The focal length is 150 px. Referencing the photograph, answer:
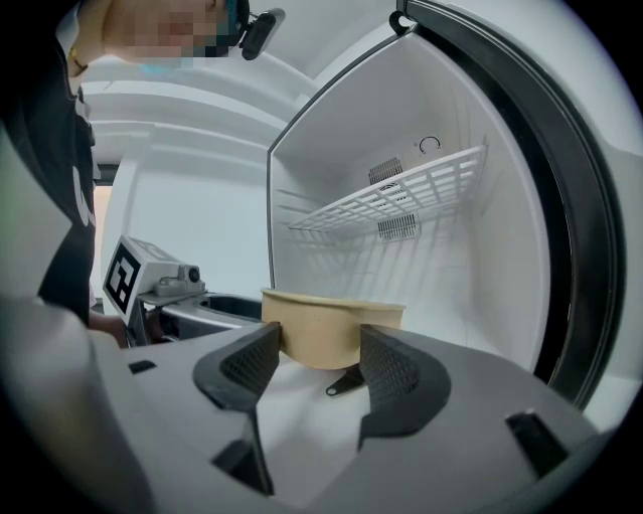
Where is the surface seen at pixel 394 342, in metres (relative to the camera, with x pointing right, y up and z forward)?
(0.042, -0.049, 0.076)

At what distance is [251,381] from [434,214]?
14.64 inches

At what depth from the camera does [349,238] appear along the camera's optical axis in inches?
16.85

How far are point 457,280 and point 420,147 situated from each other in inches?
11.70

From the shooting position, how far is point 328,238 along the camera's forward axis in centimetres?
42.5

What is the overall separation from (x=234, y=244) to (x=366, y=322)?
807 mm

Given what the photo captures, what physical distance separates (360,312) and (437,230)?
27.4 centimetres

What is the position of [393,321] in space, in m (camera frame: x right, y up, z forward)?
(0.066, -0.059, 0.126)

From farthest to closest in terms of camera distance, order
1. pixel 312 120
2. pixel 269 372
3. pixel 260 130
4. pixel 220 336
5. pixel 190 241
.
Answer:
pixel 260 130, pixel 190 241, pixel 312 120, pixel 269 372, pixel 220 336

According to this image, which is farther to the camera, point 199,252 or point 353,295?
point 199,252

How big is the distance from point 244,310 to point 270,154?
370 mm

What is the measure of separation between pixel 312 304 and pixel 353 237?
338mm

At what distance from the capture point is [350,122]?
0.822 feet

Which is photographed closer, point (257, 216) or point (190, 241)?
point (190, 241)

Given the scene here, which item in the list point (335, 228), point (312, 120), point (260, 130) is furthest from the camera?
point (260, 130)

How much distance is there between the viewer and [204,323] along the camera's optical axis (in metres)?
0.095

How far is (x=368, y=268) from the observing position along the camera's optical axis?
38.6 centimetres

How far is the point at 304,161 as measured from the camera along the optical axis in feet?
1.206

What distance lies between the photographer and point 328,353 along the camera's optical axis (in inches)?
4.09

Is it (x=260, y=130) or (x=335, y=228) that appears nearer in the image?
(x=335, y=228)

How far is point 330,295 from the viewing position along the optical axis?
40.5cm

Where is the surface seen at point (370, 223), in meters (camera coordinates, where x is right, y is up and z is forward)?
(0.128, 0.086, 0.377)

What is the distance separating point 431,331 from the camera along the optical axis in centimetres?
26.6
